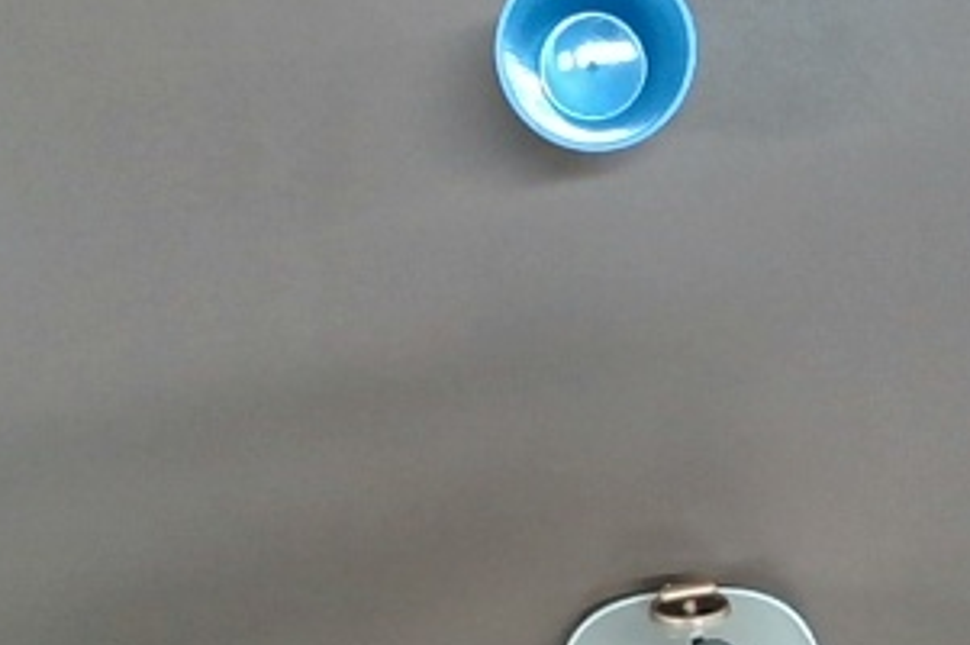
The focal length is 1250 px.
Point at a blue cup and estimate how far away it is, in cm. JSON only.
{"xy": [597, 30], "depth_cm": 56.8}
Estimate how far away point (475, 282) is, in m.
0.630
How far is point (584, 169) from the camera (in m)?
0.622
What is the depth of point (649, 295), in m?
0.631
